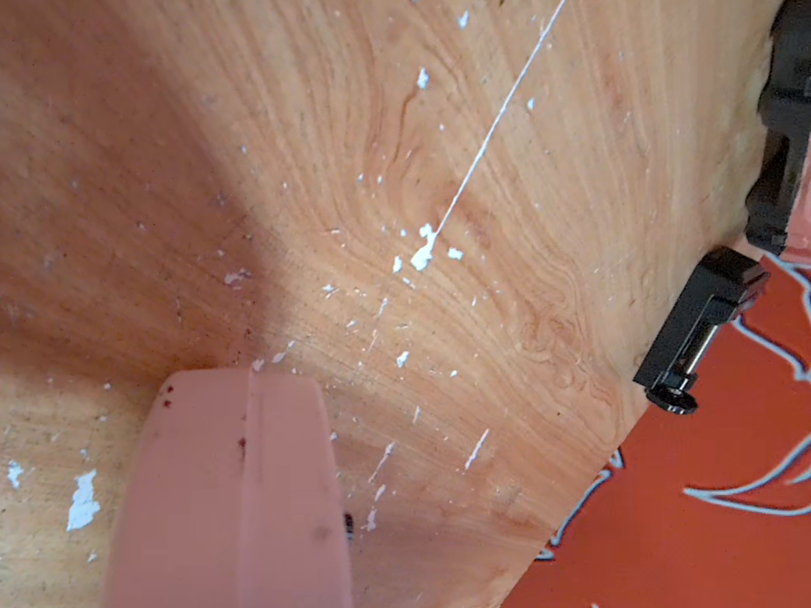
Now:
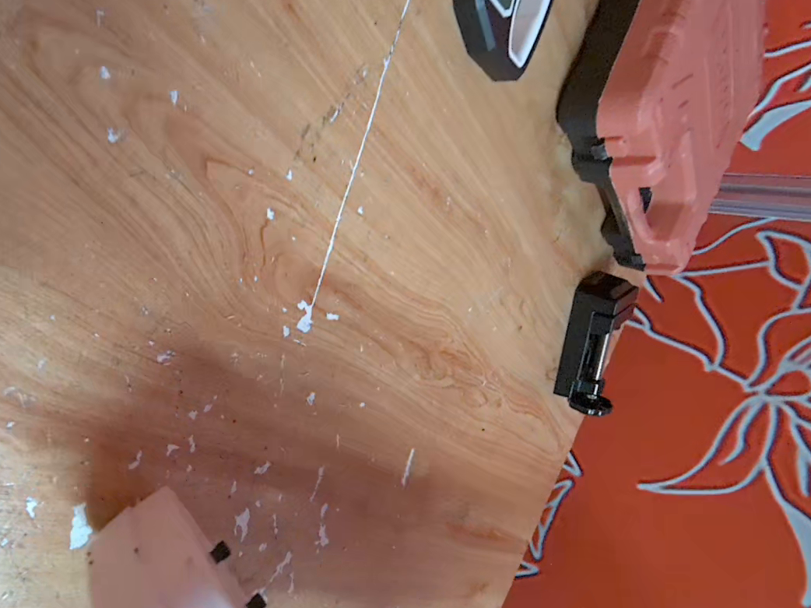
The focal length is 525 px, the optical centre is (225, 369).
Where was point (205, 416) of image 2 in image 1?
[272, 367]
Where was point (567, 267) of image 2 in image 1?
[701, 236]
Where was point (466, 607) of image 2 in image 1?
[482, 591]
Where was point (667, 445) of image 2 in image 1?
[729, 453]
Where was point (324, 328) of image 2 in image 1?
[442, 267]
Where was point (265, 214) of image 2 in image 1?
[416, 77]
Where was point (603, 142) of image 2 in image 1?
out of view
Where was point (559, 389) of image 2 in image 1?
[640, 377]
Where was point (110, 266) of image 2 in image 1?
[180, 112]
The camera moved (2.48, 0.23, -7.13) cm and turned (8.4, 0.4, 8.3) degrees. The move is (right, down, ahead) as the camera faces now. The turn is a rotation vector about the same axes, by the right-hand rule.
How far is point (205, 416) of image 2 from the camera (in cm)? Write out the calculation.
Same point in image 1: (272, 367)
Lens distortion: small
With the camera's turn undone = (272, 367) rotated by (-8.4, -0.4, -8.3) degrees = (274, 438)
Disparity in x = 274 - 205 = 69 px
Pixels from centre = 274 - 225 = 49 px
Depth = (focal length * move right - pixels from centre * move ahead) / disparity = (525 * 2.48 - 49 * (-7.13)) / 69 = (1302 - (-349.37)) / 69 = 1651.37 / 69 = 23.9 cm
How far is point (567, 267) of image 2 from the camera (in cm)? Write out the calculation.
Same point in image 1: (701, 236)
Lens distortion: small, but non-square pixels can throw off triangulation
Estimated depth ~ 46.1 cm
